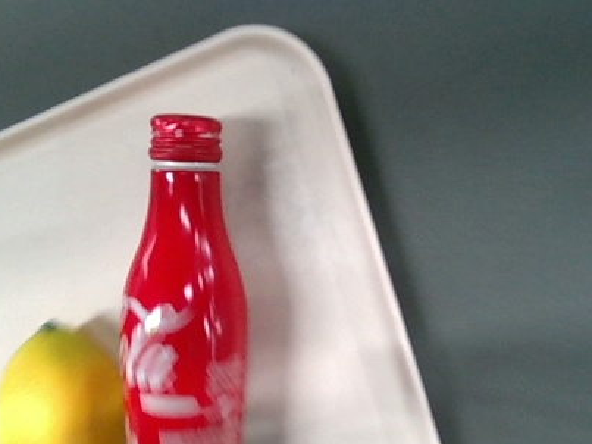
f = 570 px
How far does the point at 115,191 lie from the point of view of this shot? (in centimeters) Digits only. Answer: 27.3
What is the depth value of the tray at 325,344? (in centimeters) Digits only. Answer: 25.0
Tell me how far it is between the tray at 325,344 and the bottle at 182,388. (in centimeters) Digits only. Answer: 6.9
